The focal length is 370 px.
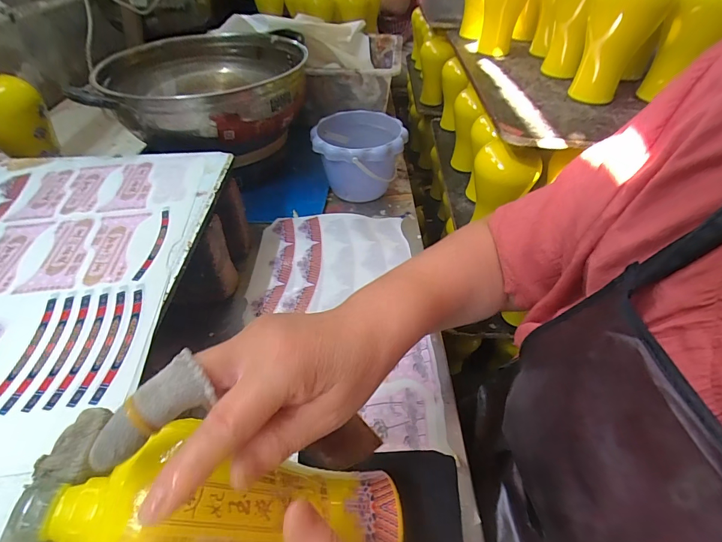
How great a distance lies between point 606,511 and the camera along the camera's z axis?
19.7 cm

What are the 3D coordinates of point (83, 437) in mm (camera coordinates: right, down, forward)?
(-166, 100, 220)

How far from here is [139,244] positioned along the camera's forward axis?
378mm

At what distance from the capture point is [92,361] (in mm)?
291

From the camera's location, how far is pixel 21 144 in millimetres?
553

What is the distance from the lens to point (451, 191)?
0.824m

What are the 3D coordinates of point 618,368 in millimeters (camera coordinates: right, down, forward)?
(142, 54, 203)

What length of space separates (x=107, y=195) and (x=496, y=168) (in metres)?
0.558

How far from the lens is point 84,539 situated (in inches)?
7.47

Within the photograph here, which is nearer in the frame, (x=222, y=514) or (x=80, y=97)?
(x=222, y=514)

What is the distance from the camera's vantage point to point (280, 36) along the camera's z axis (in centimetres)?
70.0

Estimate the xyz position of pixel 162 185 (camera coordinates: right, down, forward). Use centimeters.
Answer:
(-24.5, -10.5, 45.4)

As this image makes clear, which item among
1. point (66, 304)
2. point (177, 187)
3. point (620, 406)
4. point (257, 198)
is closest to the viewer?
point (620, 406)

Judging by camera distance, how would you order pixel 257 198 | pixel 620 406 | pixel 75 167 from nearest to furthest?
pixel 620 406, pixel 75 167, pixel 257 198

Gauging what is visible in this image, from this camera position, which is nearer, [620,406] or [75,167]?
[620,406]

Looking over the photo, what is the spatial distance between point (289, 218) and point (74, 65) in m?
0.972

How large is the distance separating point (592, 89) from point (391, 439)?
2.025 ft

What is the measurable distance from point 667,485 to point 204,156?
55.8 centimetres

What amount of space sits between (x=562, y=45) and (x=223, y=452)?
83.8 centimetres

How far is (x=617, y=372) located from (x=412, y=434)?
22.1 cm

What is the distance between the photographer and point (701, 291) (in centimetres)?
18.9

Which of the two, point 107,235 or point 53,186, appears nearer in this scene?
point 107,235

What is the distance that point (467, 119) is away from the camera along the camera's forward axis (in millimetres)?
857
